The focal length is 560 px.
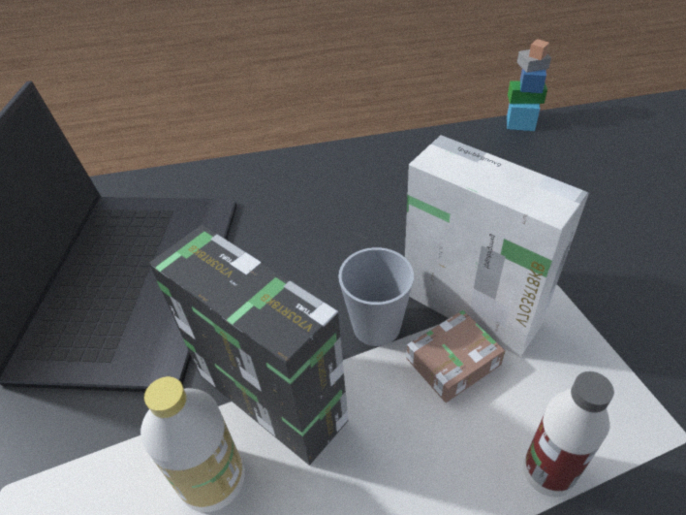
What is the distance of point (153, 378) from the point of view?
0.65 meters

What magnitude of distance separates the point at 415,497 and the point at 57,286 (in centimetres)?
53.1

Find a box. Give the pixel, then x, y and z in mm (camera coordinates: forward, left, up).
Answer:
(487, 239), at (571, -148, 19)

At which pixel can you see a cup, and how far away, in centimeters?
(376, 285), 69.2 centimeters

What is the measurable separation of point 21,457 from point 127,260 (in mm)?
276

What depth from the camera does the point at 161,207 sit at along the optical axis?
0.86 m

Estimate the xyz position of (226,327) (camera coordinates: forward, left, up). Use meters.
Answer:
(0.484, 0.100, -0.060)

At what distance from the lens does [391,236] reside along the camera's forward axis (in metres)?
0.81

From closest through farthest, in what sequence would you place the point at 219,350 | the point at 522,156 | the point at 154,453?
the point at 154,453 → the point at 219,350 → the point at 522,156

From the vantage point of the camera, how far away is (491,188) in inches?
21.47

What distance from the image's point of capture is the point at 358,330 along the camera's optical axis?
2.181 feet

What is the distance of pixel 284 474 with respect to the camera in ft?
1.90

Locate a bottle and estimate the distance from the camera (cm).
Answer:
[192,445], 47.1 cm

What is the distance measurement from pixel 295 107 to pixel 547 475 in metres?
2.46

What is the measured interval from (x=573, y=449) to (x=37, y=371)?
0.59 m

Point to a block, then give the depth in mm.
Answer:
(533, 81), 894 mm

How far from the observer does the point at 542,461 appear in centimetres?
51.7

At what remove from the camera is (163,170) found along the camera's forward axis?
93.6cm

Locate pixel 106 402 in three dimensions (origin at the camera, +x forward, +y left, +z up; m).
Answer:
(0.649, 0.270, -0.166)

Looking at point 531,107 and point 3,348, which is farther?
point 531,107

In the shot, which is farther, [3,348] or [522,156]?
[522,156]
